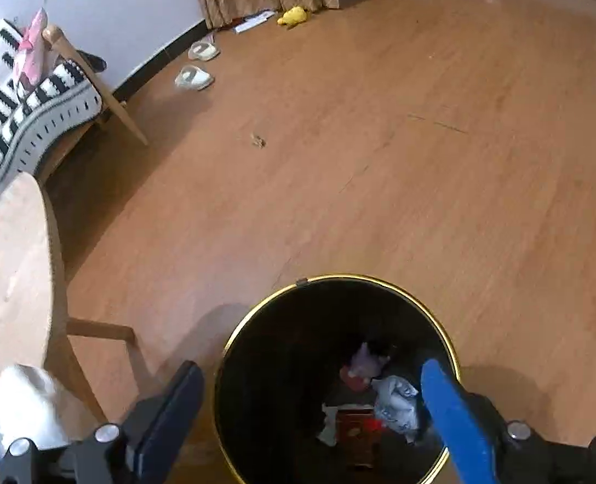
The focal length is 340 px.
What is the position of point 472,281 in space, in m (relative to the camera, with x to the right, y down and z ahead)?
(0.307, 0.063, 0.534)

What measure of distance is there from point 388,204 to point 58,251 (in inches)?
23.26

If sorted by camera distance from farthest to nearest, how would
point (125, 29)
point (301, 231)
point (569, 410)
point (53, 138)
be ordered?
point (125, 29) > point (53, 138) > point (301, 231) > point (569, 410)

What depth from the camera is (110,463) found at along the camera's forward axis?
0.060 meters

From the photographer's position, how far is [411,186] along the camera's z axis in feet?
2.226

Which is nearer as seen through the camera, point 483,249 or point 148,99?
point 483,249

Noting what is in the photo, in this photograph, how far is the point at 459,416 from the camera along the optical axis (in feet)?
0.260

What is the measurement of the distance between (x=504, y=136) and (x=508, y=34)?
2.218 ft

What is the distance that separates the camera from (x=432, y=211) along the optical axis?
2.075 feet

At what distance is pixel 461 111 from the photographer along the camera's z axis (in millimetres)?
754

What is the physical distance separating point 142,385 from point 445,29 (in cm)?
150.4

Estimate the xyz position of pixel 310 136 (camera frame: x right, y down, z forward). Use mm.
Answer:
(31, -283, 867)

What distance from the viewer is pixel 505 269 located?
0.521 m

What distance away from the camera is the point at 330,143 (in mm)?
827

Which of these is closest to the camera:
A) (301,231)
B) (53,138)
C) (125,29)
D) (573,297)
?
(573,297)

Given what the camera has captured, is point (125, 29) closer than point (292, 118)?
No

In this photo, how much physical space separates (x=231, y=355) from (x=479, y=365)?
391mm

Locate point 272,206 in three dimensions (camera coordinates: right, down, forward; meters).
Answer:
(-0.059, -0.082, 0.774)

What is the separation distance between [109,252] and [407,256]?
2.775 ft

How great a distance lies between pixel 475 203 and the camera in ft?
1.997

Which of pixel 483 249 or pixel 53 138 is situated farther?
pixel 53 138

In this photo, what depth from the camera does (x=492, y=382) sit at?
0.436 metres

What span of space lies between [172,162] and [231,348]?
0.866m
